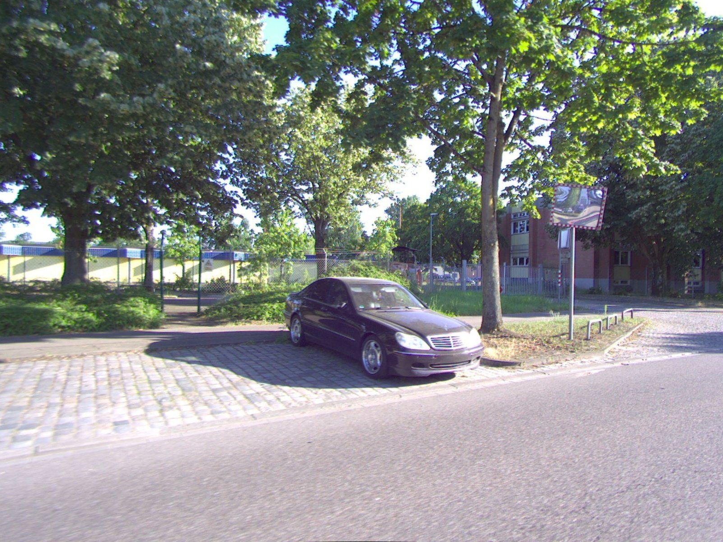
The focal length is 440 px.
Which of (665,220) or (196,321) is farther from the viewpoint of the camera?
(665,220)

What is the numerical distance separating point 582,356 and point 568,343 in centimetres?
43

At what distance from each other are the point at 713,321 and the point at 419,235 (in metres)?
37.6

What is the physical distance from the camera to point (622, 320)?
13.7m

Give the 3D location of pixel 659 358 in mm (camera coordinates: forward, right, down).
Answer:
(8650, 5825, 1648)

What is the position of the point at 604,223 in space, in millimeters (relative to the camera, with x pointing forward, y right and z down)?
(28729, 15732, -2937)

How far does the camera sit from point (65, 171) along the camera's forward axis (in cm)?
1112

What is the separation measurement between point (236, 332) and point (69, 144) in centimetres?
527

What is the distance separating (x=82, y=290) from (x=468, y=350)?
32.9 ft

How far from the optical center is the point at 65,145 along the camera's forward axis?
10.9 m

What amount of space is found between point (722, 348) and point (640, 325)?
3.43 meters

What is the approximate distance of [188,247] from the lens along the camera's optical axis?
42642 millimetres

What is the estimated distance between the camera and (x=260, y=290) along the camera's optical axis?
45.1 ft

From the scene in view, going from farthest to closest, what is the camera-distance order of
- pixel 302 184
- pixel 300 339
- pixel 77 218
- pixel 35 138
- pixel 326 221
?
pixel 302 184 → pixel 326 221 → pixel 77 218 → pixel 35 138 → pixel 300 339

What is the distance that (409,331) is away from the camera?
21.7 ft

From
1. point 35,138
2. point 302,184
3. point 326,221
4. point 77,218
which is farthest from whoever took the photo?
point 302,184

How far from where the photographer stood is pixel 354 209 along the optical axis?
17.3m

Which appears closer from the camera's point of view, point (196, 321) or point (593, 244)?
point (196, 321)

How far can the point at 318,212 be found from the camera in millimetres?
17769

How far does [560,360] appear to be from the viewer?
832 centimetres

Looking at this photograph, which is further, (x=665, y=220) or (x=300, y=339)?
(x=665, y=220)

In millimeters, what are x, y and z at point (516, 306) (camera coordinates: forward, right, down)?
(17502, 6108, 1368)

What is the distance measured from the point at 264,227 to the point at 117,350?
34814mm
